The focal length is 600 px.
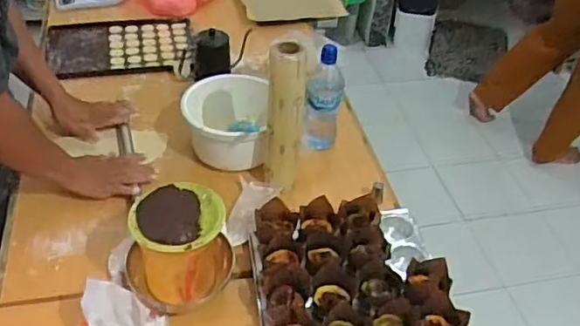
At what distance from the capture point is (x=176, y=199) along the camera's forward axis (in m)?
0.912

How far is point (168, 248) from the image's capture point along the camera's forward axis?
84.4cm

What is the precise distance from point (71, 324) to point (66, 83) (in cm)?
66.7

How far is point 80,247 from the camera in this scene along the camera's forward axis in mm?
1046

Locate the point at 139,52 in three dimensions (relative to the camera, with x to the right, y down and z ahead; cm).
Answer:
(-37.9, -27.8, 150.2)

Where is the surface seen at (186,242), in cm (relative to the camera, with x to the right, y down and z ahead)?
(-14.6, 11.3, 84.4)

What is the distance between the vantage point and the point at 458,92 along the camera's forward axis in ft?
8.182

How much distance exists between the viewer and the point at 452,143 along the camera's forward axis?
97.50 inches

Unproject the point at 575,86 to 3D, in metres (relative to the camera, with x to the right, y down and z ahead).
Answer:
(1.010, -0.271, 2.117)

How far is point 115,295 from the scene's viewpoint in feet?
2.736

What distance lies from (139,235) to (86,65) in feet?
2.458

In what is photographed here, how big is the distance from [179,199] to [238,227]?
18.8 centimetres

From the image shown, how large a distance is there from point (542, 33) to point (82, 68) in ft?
5.090

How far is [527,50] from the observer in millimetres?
2179

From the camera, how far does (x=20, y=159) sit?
0.929m

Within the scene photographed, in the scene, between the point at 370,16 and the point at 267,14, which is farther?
the point at 370,16

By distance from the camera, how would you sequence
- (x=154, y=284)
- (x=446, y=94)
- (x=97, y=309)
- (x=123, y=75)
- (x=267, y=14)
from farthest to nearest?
(x=446, y=94), (x=267, y=14), (x=123, y=75), (x=154, y=284), (x=97, y=309)

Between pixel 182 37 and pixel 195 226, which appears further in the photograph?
pixel 182 37

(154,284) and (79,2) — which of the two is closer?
(154,284)

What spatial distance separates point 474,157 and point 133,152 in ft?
5.292

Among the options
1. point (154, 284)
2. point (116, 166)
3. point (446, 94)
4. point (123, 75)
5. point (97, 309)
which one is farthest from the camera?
point (446, 94)

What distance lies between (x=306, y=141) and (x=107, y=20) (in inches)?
30.93

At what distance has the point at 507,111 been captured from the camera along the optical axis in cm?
238.4
